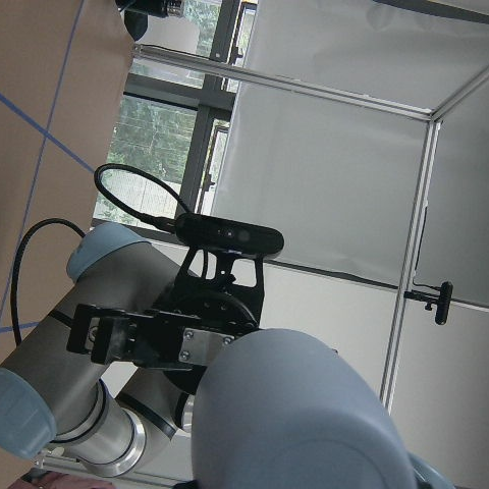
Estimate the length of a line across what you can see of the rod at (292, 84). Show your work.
Physical size ~ 89.3 cm
Endpoints: (133, 48), (429, 116)
Apparent size = sqrt((429 - 133)**2 + (116 - 48)**2) = 304 px
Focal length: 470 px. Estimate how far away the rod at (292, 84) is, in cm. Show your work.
Distance from the camera = focal length * physical size / apparent size = 470 * 89.3 / 304 = 138.1 cm
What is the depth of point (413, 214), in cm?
138.4
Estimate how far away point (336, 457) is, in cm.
14.8
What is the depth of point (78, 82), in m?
1.05
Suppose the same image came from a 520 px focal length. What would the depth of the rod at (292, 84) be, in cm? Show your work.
Distance from the camera = focal length * physical size / apparent size = 520 * 89.3 / 304 = 152.8 cm
